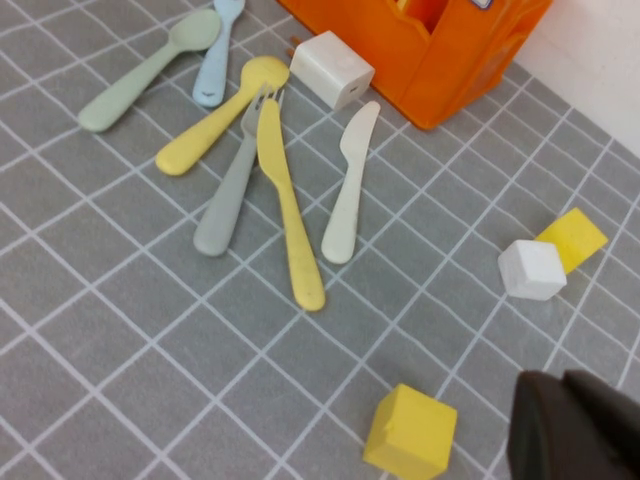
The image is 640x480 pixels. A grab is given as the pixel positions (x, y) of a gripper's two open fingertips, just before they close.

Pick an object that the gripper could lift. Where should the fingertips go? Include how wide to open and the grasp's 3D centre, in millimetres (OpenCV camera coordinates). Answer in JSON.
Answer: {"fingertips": [[517, 234], [566, 292]], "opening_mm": 57, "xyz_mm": [170, 7, 465]}

